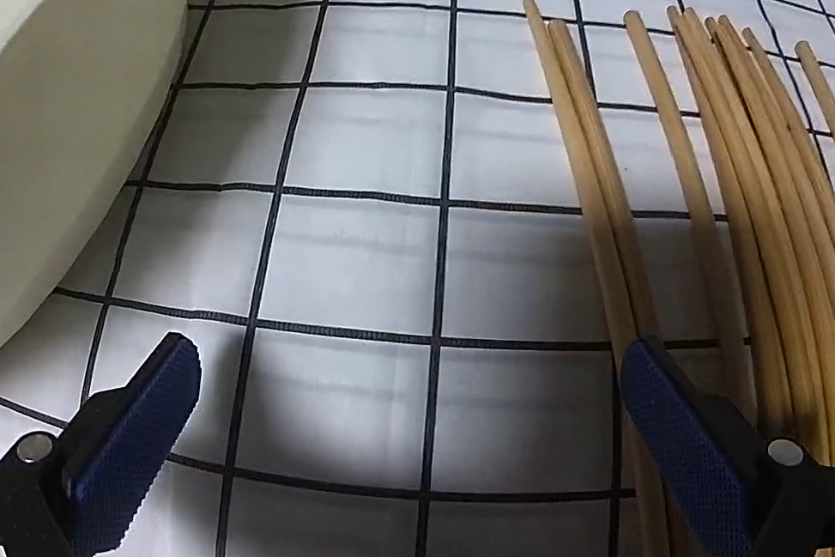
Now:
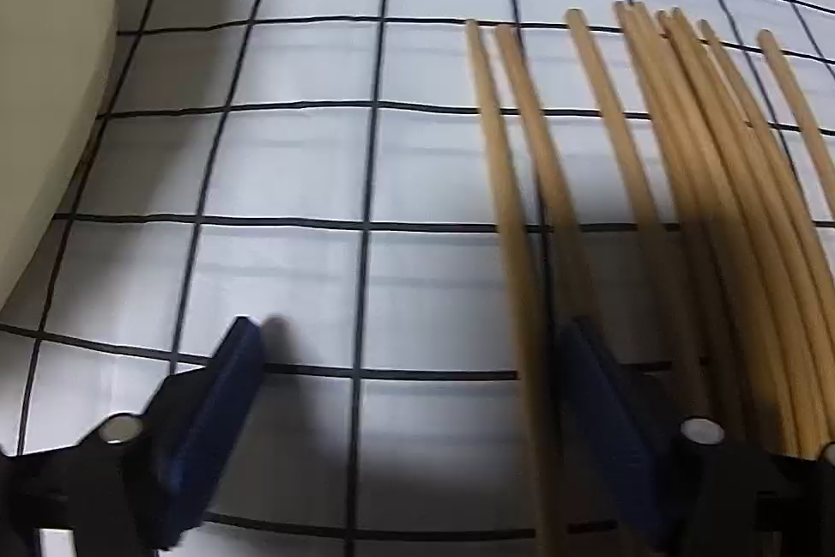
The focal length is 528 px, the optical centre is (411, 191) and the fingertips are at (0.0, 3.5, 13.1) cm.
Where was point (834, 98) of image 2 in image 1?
out of view
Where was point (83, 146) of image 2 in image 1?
[157, 115]
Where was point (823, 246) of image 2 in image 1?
out of view
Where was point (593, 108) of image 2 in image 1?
[650, 104]
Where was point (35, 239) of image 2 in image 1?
[105, 206]
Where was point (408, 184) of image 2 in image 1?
[482, 164]
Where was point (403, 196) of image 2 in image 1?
[478, 176]
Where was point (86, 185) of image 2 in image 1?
[157, 153]
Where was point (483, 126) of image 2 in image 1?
[549, 115]
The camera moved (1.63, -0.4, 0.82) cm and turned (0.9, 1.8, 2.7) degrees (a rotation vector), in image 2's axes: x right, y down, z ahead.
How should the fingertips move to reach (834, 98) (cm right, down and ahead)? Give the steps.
Same point in image 1: out of view, so can't triangulate
Estimated depth ≈ 16.3 cm
Right of the camera ≈ 17.4 cm
Down from the camera ≈ -3.8 cm
Offset = (right, down, depth) - fingertips = (17.4, -3.8, 16.3) - (0.0, 3.5, 13.1) = (17.4, -7.3, 3.2) cm
Between the fingers? no
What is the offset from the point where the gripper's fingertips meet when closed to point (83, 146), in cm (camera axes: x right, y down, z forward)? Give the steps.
Same point in image 1: (157, 115)
Lens distortion: too large to triangulate
Estimated depth ≈ 14.2 cm
Right of the camera ≈ -10.3 cm
Down from the camera ≈ -1.4 cm
Offset = (right, down, depth) - fingertips = (-10.3, -1.4, 14.2) - (0.0, 3.5, 13.1) = (-10.3, -4.9, 1.1) cm
Between the fingers? no
